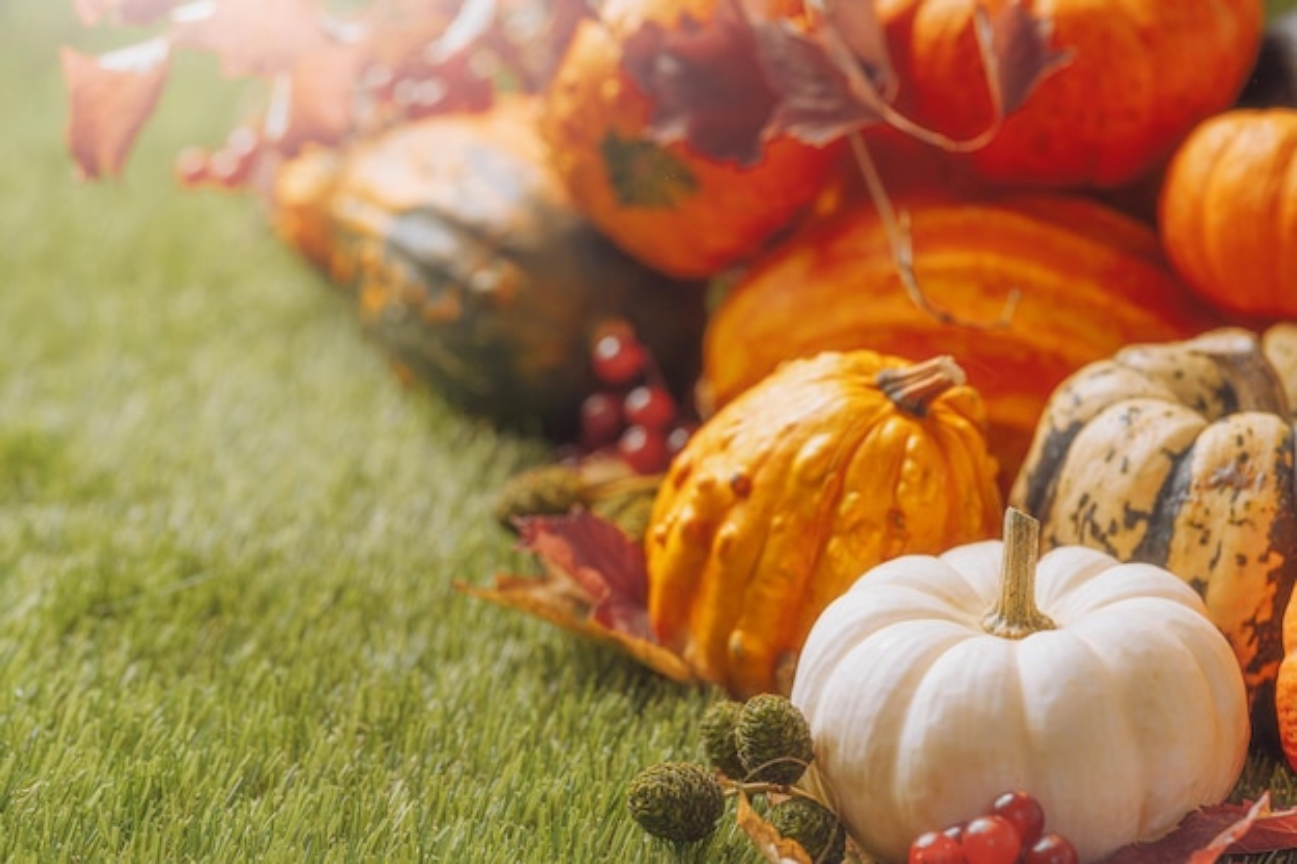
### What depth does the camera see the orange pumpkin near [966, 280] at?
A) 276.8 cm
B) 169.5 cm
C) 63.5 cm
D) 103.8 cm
C) 63.5 cm

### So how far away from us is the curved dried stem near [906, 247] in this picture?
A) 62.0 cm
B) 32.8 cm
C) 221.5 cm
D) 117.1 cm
A) 62.0 cm

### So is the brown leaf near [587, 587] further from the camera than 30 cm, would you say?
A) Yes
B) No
A) Yes

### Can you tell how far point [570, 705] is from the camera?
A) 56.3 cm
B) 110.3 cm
A) 56.3 cm

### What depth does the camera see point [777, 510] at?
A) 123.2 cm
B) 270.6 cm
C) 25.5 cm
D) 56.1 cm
D) 56.1 cm

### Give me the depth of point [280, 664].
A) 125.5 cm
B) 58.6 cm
B) 58.6 cm

